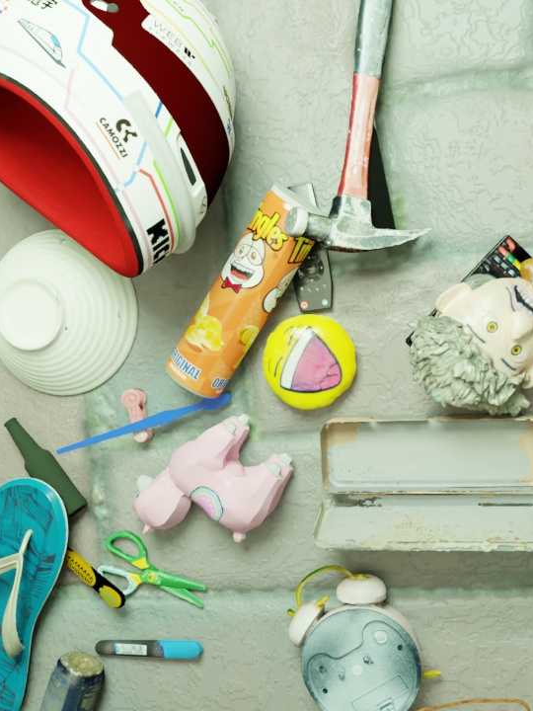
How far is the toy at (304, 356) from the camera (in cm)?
89.3
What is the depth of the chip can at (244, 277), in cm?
88.3
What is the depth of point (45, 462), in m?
0.954
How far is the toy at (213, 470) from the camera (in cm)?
91.3
